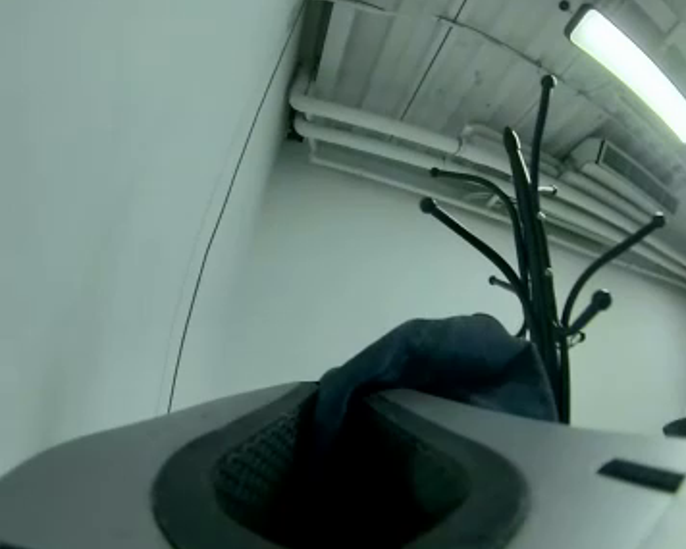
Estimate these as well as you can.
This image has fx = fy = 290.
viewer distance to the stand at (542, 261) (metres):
0.38
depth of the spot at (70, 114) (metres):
0.17
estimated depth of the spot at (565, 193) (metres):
1.68
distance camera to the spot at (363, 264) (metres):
1.63
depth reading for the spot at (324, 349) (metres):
1.45
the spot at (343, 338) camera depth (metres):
1.49
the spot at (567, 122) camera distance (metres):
1.50
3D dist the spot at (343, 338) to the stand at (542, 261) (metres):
1.19
